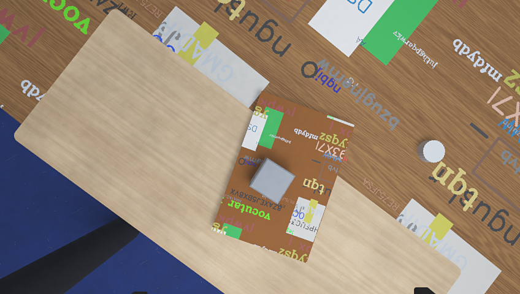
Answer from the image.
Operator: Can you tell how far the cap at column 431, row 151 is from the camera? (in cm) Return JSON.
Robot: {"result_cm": 39.3}
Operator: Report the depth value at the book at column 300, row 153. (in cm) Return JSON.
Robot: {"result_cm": 38.4}
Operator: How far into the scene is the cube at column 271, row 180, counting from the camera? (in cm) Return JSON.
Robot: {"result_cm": 34.5}
